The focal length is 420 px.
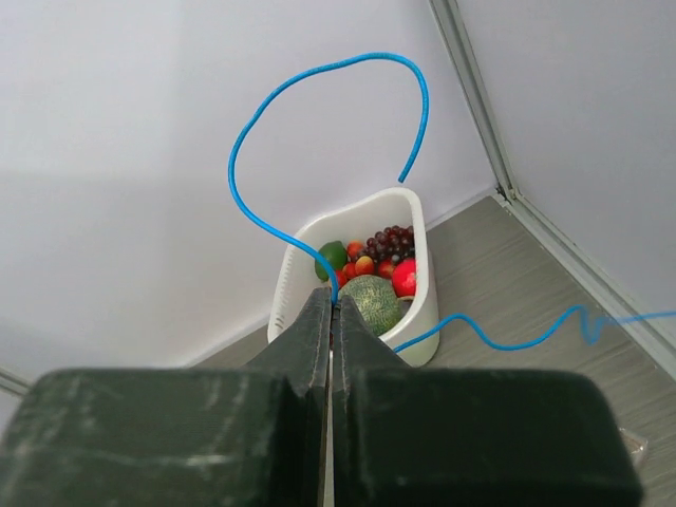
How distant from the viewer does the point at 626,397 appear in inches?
20.04

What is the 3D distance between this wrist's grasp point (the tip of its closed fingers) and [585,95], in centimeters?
42.9

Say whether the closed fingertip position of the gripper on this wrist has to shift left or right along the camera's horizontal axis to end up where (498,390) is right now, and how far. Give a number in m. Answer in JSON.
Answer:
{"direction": "right", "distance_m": 0.016}

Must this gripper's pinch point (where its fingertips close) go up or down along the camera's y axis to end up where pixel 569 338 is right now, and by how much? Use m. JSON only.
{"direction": "down", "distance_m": 0.105}

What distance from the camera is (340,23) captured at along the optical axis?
658 mm

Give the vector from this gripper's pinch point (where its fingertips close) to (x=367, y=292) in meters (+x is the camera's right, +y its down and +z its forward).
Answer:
(0.048, 0.047, 0.539)

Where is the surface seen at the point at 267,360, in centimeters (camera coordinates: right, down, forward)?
(-1.5, 2.3, 8.7)

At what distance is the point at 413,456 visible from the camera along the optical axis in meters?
0.030

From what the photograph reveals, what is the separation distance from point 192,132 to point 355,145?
11.57 inches

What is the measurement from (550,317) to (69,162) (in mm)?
834

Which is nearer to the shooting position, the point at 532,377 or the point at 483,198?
the point at 532,377

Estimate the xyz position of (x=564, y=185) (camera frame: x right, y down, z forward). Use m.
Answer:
(0.336, -0.101, 0.613)

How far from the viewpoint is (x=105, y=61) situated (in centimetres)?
63.1

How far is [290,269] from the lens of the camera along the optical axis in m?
0.808

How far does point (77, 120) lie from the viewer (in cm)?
67.2

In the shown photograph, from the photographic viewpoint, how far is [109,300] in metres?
0.893

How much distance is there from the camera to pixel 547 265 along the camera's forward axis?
2.255ft

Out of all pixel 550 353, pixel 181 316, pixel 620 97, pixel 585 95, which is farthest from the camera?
pixel 181 316

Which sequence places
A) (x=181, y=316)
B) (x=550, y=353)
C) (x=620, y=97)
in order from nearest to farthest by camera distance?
(x=620, y=97)
(x=550, y=353)
(x=181, y=316)

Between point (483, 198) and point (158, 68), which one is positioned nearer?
point (158, 68)

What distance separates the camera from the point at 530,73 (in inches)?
20.62

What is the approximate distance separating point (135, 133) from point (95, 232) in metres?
0.227

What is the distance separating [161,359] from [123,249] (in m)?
0.336

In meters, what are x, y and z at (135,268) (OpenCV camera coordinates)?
(-0.425, 0.033, 0.857)

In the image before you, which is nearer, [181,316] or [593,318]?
[593,318]

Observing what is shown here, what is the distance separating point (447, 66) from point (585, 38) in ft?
1.211

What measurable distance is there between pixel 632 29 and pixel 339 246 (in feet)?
1.995
